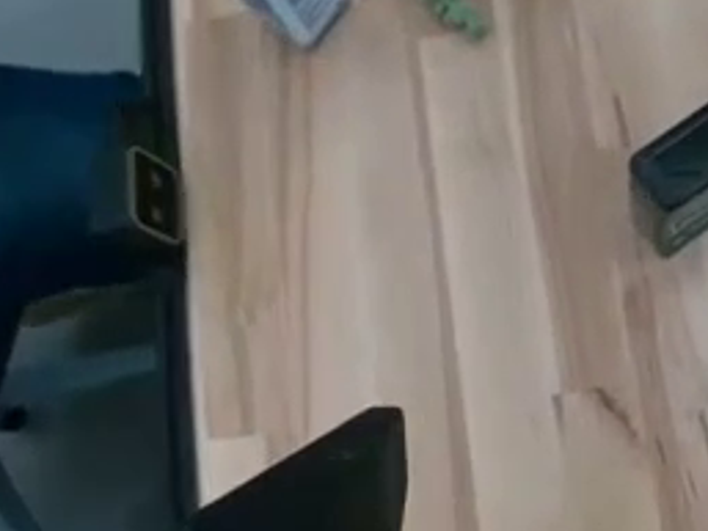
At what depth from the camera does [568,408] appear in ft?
1.41

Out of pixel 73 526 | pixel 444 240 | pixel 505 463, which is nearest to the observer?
pixel 505 463

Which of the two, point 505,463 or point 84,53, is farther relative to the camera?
point 84,53

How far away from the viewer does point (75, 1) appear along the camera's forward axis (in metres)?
1.51

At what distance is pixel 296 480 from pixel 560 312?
0.38 metres

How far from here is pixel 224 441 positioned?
48.2cm

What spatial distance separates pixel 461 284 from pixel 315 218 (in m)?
0.09

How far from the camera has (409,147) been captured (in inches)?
19.37

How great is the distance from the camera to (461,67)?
0.49 meters

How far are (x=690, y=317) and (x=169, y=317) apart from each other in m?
0.28

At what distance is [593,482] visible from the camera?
418 mm

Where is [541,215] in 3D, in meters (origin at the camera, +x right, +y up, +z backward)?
(0.098, 0.026, -0.460)

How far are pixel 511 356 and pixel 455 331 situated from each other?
3.2 centimetres

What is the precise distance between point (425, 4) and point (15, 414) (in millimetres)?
1031

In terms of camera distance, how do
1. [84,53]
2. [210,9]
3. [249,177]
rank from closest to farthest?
[249,177], [210,9], [84,53]

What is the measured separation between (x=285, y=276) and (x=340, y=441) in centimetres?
40.0

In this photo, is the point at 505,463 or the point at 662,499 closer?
the point at 662,499

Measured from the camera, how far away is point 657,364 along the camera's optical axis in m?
0.42

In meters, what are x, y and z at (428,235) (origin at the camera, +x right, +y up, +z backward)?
(0.041, 0.016, -0.476)

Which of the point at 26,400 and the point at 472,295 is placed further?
the point at 26,400

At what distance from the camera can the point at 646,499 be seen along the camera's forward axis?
0.41m

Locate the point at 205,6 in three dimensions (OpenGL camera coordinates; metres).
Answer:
(-0.081, 0.149, -0.553)

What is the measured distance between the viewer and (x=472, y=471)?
1.438 ft
